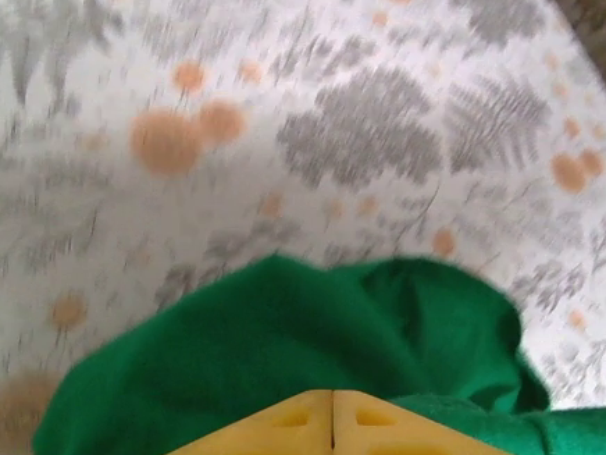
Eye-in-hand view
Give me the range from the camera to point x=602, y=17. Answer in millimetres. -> Around 605mm.
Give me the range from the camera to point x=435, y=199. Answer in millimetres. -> Around 420mm.
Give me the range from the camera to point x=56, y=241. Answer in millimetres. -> Around 303mm.
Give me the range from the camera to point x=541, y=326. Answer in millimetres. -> Around 418mm.
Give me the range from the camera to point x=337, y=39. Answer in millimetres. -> Around 438mm.
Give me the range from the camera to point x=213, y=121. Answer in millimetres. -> Around 367mm.
